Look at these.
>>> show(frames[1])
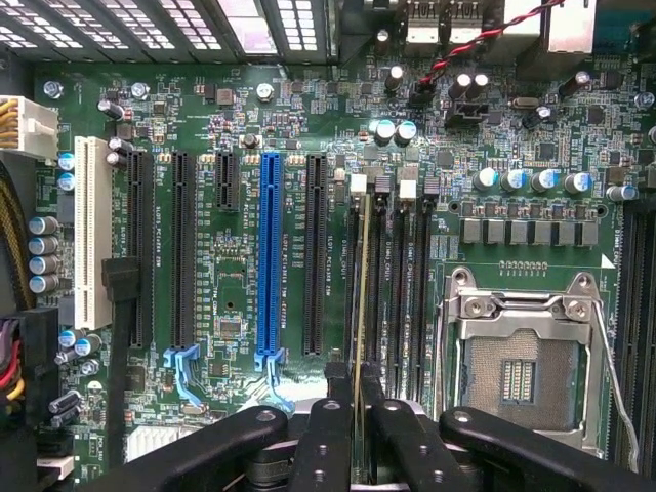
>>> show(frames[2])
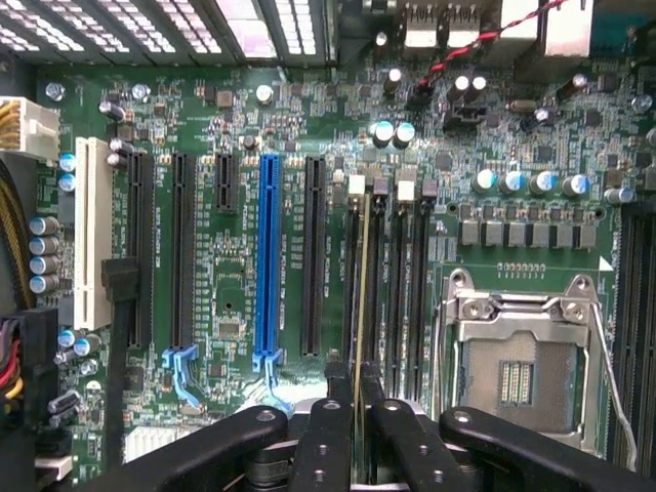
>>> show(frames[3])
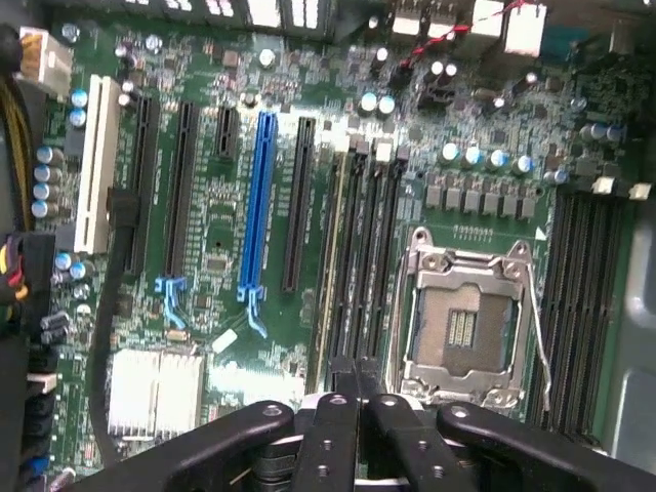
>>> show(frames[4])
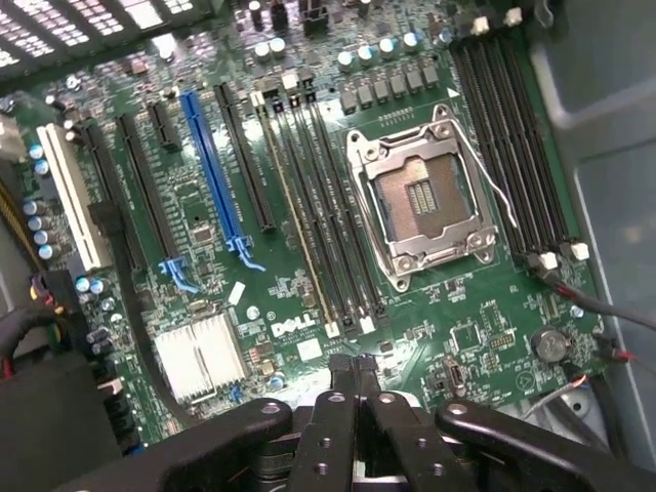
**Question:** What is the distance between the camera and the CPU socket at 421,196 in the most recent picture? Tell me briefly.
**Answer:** About 250 mm from the camera.

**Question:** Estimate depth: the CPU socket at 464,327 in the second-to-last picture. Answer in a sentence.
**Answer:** Its depth is about 221 mm.

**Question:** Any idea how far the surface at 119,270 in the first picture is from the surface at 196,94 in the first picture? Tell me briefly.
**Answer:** Around 88 mm, point to point.

